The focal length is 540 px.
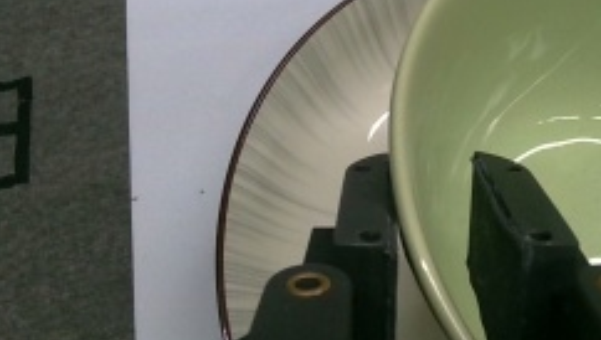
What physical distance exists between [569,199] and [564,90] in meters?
0.028

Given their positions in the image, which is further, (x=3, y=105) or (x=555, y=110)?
(x=3, y=105)

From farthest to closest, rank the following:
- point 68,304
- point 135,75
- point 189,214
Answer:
point 68,304 → point 135,75 → point 189,214

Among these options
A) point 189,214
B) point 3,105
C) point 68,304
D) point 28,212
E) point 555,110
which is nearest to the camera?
point 555,110

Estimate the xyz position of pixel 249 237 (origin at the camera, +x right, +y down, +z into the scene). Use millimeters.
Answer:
(-11, 15, 126)

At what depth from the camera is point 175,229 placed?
15.5 centimetres

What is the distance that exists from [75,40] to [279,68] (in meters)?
0.957

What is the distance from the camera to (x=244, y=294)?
0.120 metres

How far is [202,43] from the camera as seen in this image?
0.601ft

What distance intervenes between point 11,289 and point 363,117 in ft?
2.606

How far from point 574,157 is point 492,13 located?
0.182ft

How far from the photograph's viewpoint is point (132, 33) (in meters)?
0.186

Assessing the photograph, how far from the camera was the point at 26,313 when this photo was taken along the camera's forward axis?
2.598 feet

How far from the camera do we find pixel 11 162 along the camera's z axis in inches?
35.16

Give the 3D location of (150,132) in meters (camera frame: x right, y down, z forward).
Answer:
(-0.044, -0.011, 0.169)

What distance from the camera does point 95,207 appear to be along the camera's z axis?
2.798 ft

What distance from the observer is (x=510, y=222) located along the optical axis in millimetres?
72

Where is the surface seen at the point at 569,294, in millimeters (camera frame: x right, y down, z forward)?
(34, 16, 64)

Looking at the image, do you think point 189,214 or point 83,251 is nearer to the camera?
point 189,214

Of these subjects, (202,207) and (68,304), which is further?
(68,304)

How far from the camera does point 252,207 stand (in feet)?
0.419

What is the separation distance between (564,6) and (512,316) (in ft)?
0.234

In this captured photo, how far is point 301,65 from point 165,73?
59 mm
